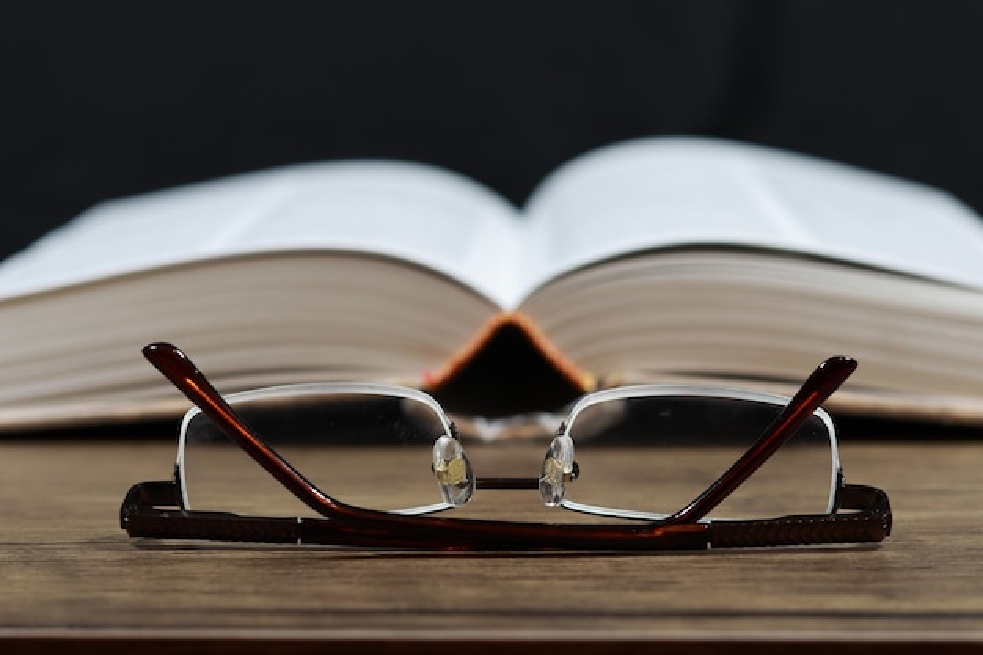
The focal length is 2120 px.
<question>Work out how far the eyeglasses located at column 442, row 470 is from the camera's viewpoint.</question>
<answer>375 mm</answer>
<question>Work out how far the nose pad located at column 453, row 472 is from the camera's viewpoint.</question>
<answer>374 mm</answer>
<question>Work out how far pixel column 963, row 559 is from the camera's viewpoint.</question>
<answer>362 mm</answer>
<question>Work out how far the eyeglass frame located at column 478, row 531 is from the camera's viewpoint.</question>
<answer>363 mm</answer>
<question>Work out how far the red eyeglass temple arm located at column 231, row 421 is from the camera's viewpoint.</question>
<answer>371 mm</answer>
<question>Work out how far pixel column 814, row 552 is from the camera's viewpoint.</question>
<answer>366 mm</answer>
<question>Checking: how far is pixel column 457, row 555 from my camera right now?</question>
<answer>365 mm</answer>
